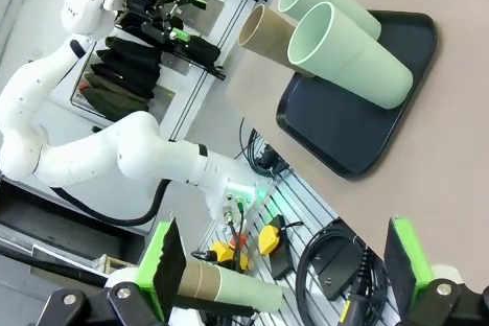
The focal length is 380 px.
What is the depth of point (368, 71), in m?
0.454
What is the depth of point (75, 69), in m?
3.805
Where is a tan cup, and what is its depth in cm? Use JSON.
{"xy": [266, 32], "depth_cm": 62.9}
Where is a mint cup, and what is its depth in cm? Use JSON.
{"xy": [329, 47], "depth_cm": 41.9}
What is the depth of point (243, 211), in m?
0.976
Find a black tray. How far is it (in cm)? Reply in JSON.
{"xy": [341, 126], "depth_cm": 59.6}
